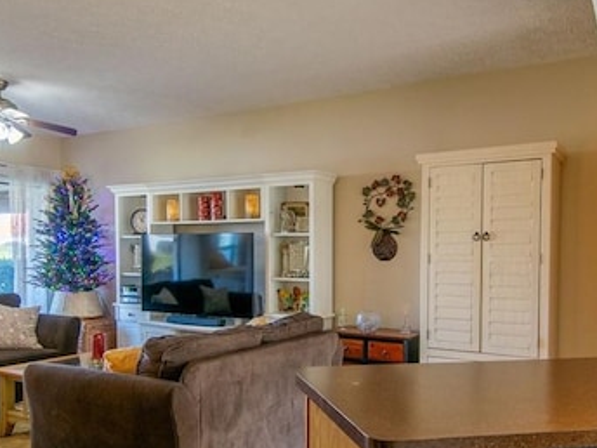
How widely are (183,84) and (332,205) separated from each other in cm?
160

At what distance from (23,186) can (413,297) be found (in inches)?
172

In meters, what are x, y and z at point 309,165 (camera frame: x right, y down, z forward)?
(0.10, -0.51, 5.27)

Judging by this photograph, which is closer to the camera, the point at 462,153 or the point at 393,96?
the point at 462,153

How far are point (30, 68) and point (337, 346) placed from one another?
3.07 metres

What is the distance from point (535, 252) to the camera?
12.7ft

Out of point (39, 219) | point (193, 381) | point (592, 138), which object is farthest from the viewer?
point (39, 219)

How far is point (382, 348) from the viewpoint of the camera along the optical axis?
14.1 ft

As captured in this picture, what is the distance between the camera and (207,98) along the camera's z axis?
5250 mm

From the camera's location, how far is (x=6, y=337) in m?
4.81

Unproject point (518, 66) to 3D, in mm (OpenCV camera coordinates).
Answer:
(1599, -1130, 4345)

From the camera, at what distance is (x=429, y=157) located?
13.9 feet

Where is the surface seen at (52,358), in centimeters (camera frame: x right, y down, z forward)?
(-205, 113, 470)

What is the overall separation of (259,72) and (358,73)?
29.7 inches

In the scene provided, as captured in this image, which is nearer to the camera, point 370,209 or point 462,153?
point 462,153

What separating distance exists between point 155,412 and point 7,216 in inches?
190

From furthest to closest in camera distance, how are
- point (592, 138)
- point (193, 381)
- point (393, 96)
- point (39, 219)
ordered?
point (39, 219) > point (393, 96) > point (592, 138) > point (193, 381)

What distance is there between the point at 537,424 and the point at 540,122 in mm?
3542

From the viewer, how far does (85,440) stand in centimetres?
253

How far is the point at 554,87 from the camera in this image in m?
4.22

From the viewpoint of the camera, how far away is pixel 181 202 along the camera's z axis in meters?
5.62

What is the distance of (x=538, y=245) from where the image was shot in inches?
152
